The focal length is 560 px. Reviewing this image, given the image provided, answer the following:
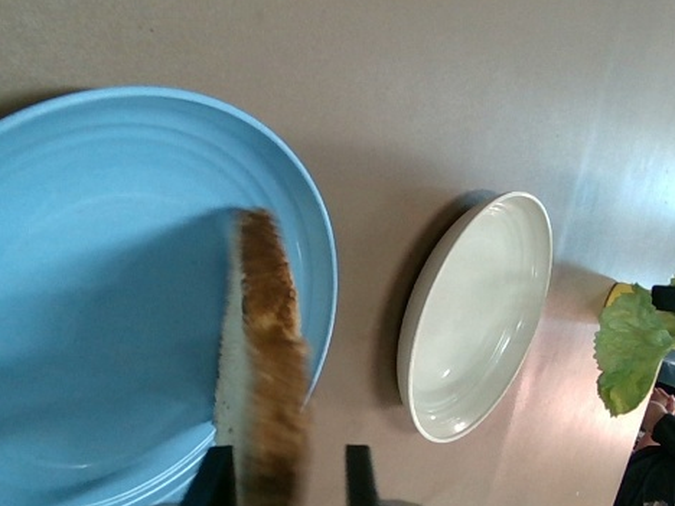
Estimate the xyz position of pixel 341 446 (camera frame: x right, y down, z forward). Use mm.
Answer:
(2, 131, 375)

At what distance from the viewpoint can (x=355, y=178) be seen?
0.312 m

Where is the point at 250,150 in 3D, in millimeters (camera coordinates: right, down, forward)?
(-36, -42, 230)

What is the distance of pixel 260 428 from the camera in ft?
0.477

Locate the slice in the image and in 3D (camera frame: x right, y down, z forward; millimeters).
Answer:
(266, 335), at (-20, 24, 159)

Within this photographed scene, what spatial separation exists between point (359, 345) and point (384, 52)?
17.7cm

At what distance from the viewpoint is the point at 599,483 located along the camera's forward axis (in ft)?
3.598

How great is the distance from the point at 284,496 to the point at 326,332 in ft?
0.498

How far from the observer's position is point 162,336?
23.7 centimetres

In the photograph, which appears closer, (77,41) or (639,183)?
(77,41)

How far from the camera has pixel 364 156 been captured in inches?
12.31

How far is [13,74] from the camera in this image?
0.583 feet

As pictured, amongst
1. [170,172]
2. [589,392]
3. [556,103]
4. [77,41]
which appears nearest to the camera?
[77,41]

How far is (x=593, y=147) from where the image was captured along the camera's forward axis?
563 mm

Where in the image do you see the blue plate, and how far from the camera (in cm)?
(32, 319), 19.4 cm

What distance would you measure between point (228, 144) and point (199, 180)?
0.064 feet

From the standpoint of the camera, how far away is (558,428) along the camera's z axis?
75.8 centimetres

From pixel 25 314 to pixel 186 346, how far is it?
0.237 ft

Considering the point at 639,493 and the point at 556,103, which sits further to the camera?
the point at 639,493
